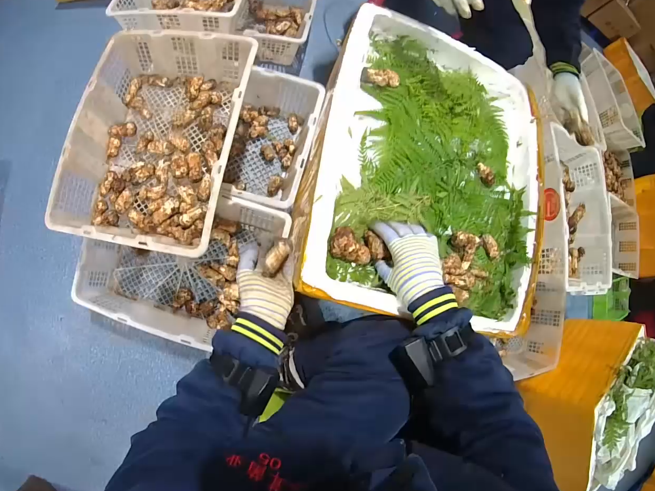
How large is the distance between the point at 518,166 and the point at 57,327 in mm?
1332

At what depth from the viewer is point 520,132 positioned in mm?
625

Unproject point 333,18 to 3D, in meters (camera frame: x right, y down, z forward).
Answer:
(0.046, -0.846, 0.988)

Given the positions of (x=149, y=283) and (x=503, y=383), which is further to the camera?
(x=149, y=283)

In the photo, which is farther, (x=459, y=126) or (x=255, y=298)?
(x=459, y=126)

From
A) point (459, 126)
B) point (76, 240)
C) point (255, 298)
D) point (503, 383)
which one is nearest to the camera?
point (503, 383)

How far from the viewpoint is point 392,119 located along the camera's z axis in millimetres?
569

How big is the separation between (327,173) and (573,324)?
1.253 m

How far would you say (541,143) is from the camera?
1.958ft

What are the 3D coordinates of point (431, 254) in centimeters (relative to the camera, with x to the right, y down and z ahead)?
(15.8, 1.3, 46.9)

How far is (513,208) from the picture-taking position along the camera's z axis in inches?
23.88

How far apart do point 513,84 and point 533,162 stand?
0.216m

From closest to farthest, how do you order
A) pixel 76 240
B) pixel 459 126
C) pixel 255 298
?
pixel 255 298 < pixel 459 126 < pixel 76 240

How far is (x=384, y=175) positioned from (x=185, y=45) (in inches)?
21.05

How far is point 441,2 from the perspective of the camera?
428 mm

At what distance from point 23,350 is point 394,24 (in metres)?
1.452

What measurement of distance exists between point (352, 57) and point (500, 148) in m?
0.371

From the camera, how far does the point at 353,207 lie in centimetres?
53.6

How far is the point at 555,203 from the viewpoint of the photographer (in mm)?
751

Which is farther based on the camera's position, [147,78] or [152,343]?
[152,343]

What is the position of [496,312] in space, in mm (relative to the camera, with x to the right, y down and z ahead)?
(331, 126, 557)

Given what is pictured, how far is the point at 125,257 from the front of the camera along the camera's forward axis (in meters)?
0.785

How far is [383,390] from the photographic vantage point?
0.418 m
